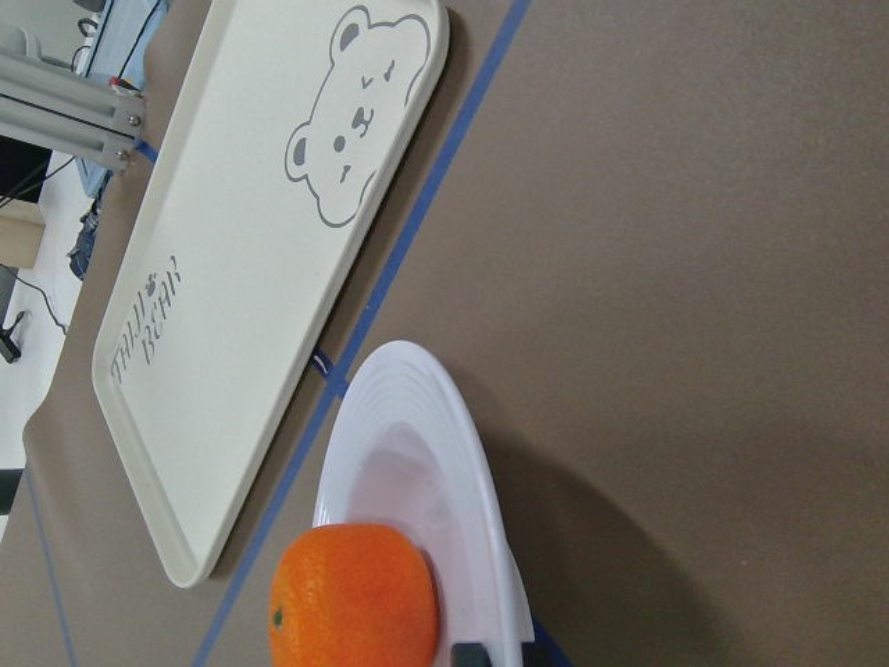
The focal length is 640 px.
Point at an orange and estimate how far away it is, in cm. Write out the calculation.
Pixel: (353, 589)
Edges: (271, 595), (434, 595)
Span in pixels = 434 − 271 = 163 px
Actual span ≈ 5.1 cm
Depth = focal length × actual span / span in pixels = 640 × 5.1 / 163 = 20.0 cm
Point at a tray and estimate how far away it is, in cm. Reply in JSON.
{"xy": [303, 97], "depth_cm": 38.6}
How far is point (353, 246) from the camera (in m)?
0.322
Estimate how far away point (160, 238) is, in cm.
51.1
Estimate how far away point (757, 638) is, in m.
0.185
